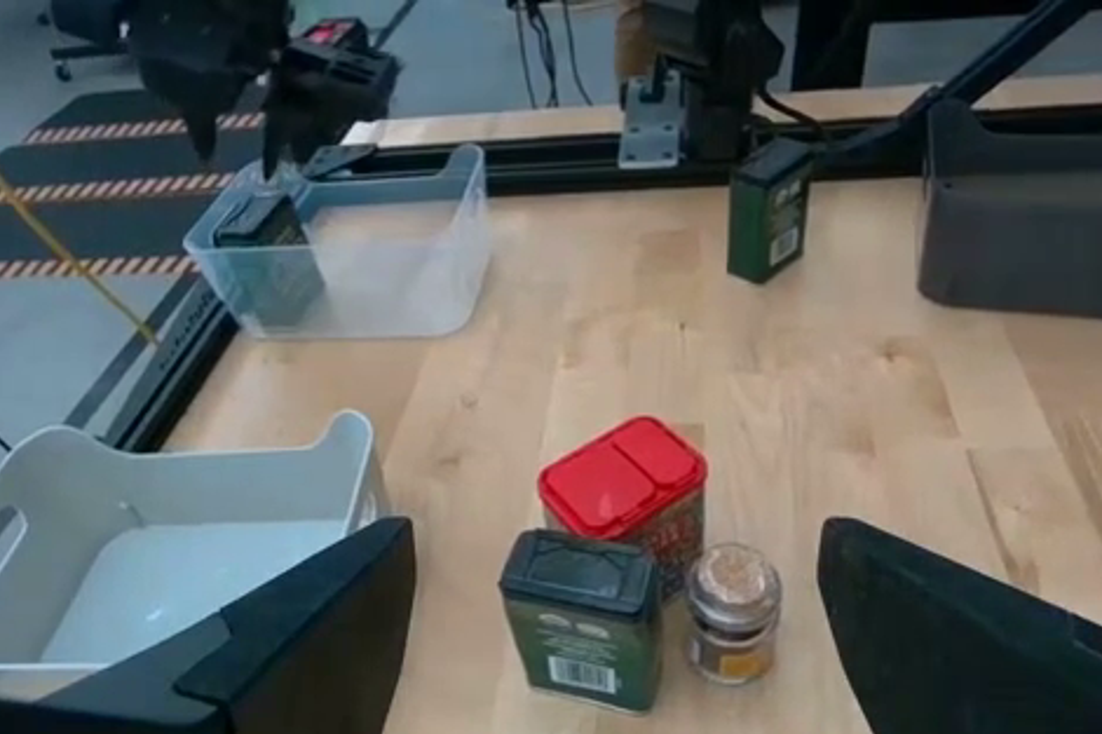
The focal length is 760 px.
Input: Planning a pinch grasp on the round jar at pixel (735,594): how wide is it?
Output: 34 millimetres
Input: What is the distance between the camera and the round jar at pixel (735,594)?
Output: 299 millimetres
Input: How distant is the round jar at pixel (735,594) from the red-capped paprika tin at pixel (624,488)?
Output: 61 millimetres
